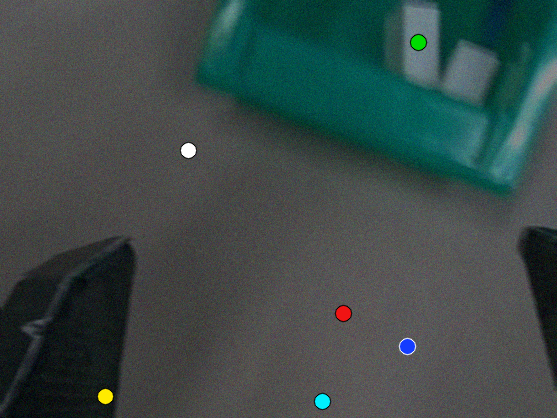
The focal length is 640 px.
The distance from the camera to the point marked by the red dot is 204 millimeters.
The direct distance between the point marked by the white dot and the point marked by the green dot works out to 99 millimeters.
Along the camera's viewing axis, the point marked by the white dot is 234 millimeters out.
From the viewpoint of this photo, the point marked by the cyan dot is 184 millimeters away.
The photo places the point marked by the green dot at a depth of 246 millimeters.
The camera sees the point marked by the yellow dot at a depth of 86 millimeters.
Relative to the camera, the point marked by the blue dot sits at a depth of 200 millimeters.
